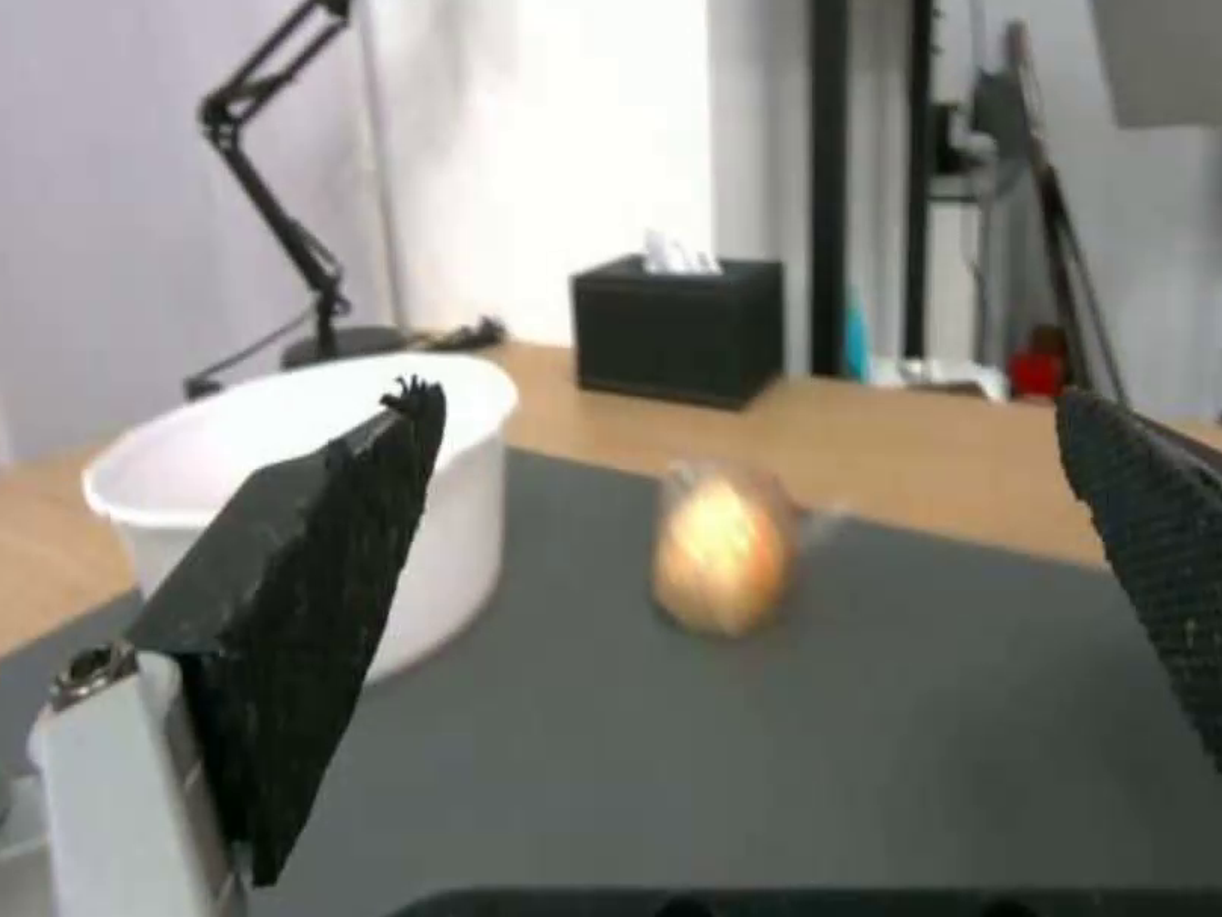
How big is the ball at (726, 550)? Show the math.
Physical size: about 8.2 cm
Edges: (655, 540), (795, 560)
Apparent size = sqrt((795 - 655)^2 + (560 - 540)^2) = 141 px
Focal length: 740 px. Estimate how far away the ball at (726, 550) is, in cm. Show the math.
Distance from the camera = focal length * physical size / apparent size = 740 * 8.2 / 141 = 43.0 cm
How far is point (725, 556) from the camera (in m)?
0.414
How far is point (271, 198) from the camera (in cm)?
90.2
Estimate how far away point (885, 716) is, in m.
0.369
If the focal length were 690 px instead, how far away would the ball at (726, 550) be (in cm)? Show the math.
Distance from the camera = focal length * physical size / apparent size = 690 * 8.2 / 141 = 40.1 cm
